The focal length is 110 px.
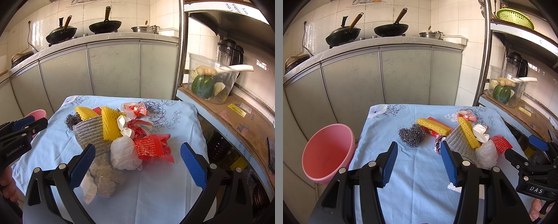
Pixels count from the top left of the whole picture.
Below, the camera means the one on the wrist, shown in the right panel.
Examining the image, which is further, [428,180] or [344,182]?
[428,180]

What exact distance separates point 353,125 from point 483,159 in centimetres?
80.8

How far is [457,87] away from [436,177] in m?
1.04

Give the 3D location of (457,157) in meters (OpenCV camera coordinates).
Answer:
(0.034, 0.037, 0.087)

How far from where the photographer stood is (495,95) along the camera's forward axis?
396mm

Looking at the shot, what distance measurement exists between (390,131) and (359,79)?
47.3cm

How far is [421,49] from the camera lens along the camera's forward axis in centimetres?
64.9

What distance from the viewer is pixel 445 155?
10.3 cm

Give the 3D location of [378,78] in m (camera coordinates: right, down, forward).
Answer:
(-0.270, -0.249, 0.617)

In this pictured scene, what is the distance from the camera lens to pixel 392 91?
722mm

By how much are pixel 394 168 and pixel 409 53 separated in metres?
0.69

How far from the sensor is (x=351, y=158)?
20.6 cm

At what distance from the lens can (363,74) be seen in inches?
21.75

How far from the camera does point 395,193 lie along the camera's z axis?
159 mm

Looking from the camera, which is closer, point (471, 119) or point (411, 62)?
point (471, 119)

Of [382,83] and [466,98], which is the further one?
[466,98]

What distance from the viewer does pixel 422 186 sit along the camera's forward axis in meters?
0.17
